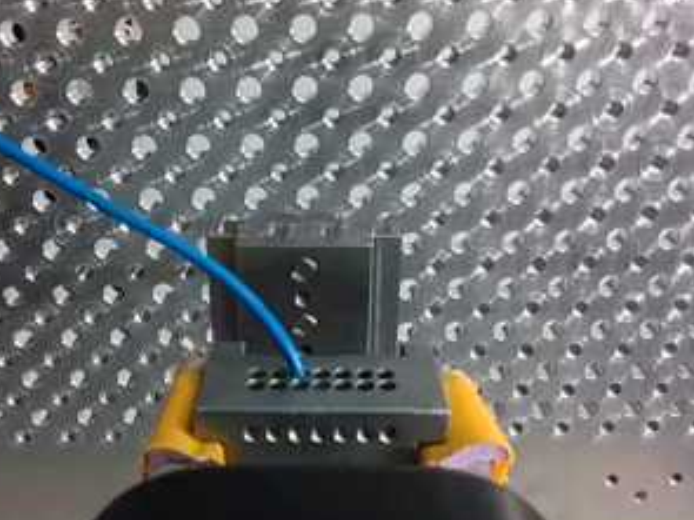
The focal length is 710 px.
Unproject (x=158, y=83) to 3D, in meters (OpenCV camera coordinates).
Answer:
(-0.066, -0.062, 0.250)

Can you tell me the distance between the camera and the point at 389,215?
0.275 meters

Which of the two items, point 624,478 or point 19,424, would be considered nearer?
point 19,424

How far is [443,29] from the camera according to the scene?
247 millimetres

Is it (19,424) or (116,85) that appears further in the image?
(19,424)

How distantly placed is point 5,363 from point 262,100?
0.159 metres

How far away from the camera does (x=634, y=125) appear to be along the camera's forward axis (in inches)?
10.47

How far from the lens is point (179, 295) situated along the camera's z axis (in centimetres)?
28.4

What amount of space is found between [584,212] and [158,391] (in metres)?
0.191

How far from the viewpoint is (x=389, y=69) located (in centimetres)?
25.2

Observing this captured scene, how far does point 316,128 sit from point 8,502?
22.6cm

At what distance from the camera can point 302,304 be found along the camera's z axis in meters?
0.143

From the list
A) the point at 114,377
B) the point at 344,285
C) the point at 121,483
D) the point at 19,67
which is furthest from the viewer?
the point at 121,483

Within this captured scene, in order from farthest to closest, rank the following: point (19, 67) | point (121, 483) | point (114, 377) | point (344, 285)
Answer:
point (121, 483) > point (114, 377) > point (19, 67) > point (344, 285)

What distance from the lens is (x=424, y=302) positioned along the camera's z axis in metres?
0.290

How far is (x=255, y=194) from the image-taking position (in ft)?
0.886

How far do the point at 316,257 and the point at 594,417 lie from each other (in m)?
0.225

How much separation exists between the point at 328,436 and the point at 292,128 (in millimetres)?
162

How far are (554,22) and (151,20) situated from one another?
0.136m

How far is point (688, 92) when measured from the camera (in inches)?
10.32

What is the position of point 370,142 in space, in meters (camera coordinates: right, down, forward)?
(0.009, -0.043, 0.263)

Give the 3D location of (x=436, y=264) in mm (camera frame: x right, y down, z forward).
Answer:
(36, 2, 286)

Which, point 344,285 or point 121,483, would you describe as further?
point 121,483
